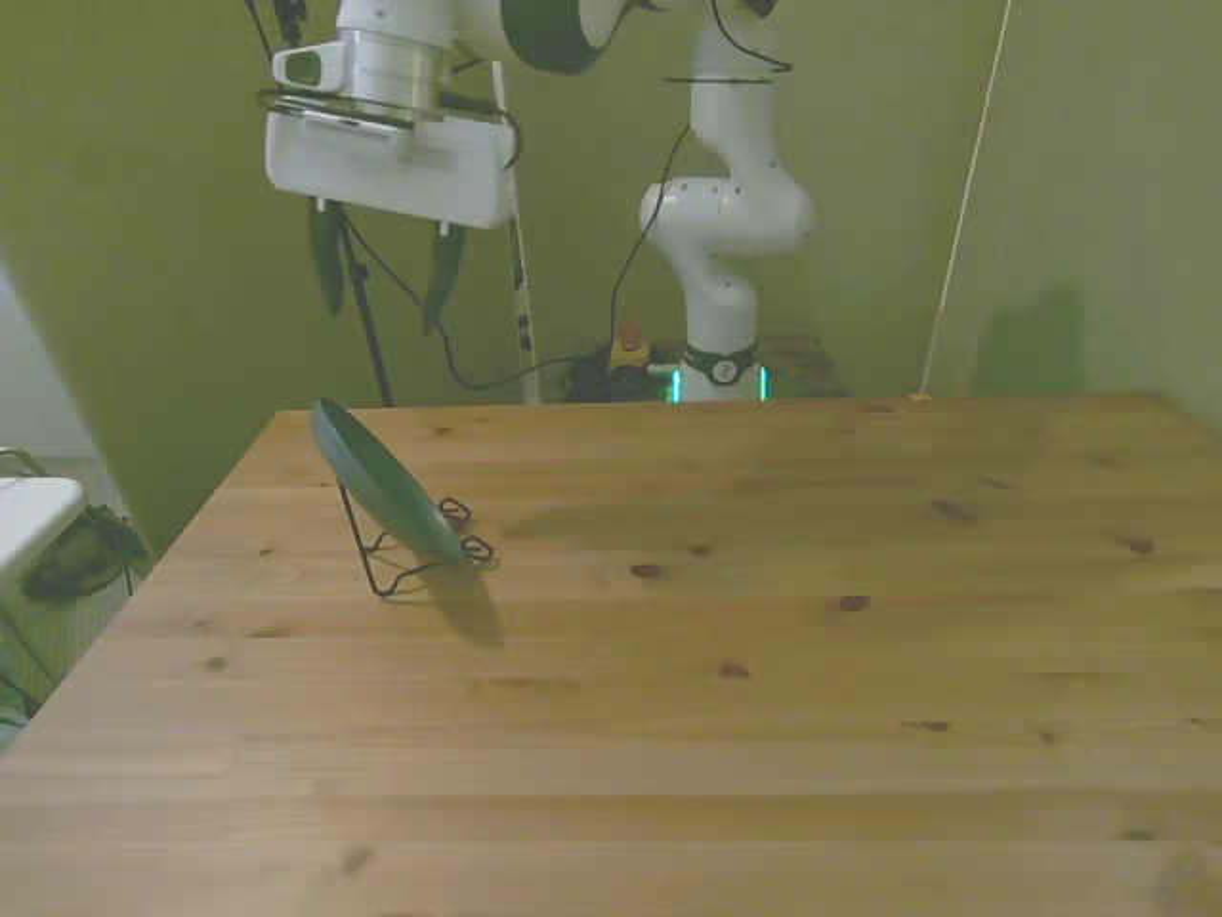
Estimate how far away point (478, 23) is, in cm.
58.7
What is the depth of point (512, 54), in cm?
59.8
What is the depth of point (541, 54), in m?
0.57
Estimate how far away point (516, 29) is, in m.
0.57
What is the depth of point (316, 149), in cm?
59.9
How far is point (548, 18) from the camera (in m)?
0.55
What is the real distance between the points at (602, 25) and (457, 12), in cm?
11.8
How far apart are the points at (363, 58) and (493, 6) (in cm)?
10.8
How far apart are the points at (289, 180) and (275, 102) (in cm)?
5.8
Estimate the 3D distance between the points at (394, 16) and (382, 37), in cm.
1.7
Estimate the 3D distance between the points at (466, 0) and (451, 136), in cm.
10.7
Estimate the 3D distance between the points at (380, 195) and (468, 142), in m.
0.09
